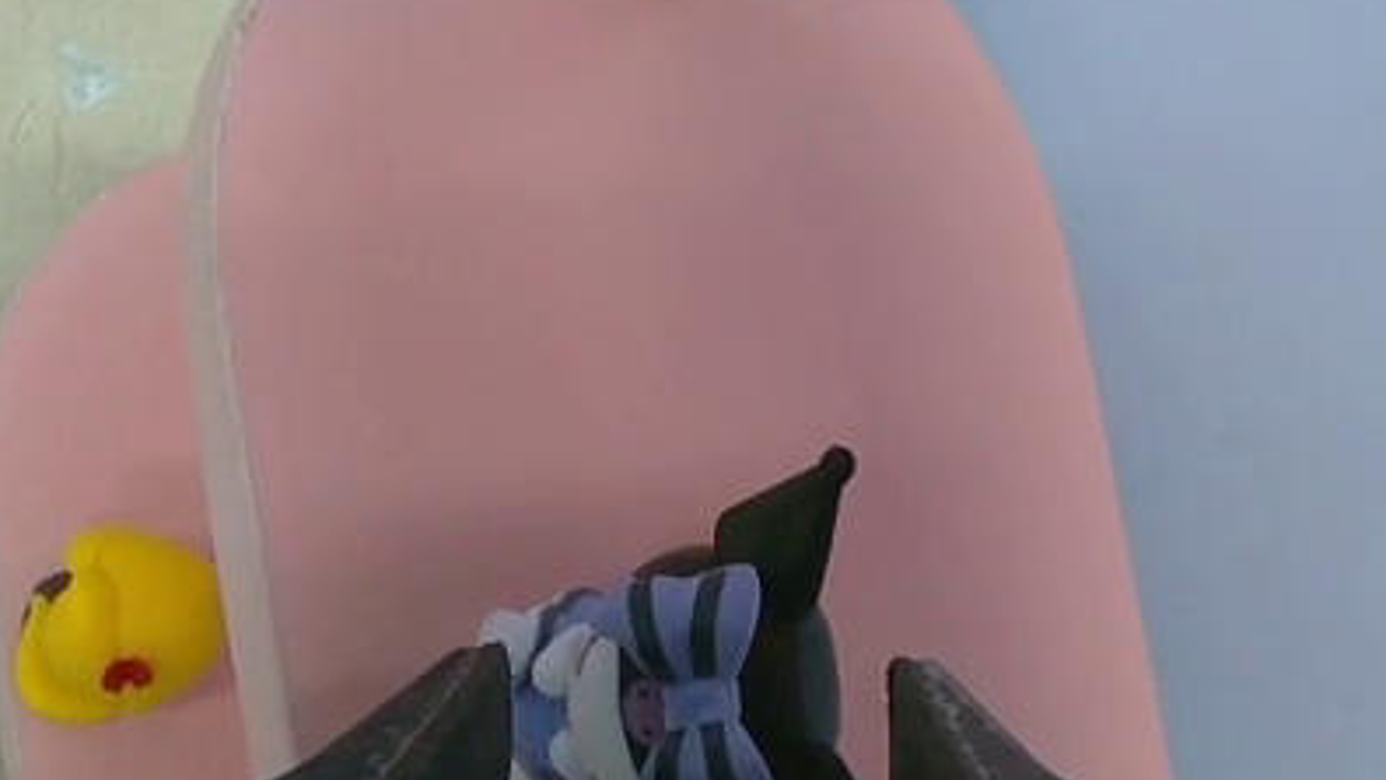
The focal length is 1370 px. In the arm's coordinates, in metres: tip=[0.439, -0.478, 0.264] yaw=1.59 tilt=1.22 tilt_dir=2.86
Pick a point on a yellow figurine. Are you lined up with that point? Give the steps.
Yellow figurine: pixel (124, 634)
Where the gripper would land if lowered vertically: (679, 689)
Gap right in the image: about -0.018 m
Gap up in the image: about 0.020 m
Image right, in the arm's axes = (cos(yaw), sin(yaw)) = (cos(1.59), sin(1.59)) = (-0.019, 1.000)
Image up, in the arm's axes = (-sin(yaw), cos(yaw)) = (-1.000, -0.019)
Move = gap right * image right + gap up * image up = -0.018 * (-0.019, 1.000) + 0.020 * (-1.000, -0.019) = (-0.020, -0.018) m
Target = tip + move = (0.439, -0.478) + (-0.020, -0.018) = (0.419, -0.496) m
Distance to move = sqrt((-0.020)^2 + (-0.018)^2) = 0.027 m
Lined up (within 0.02 m)? 0.027 >= 0.02, so no
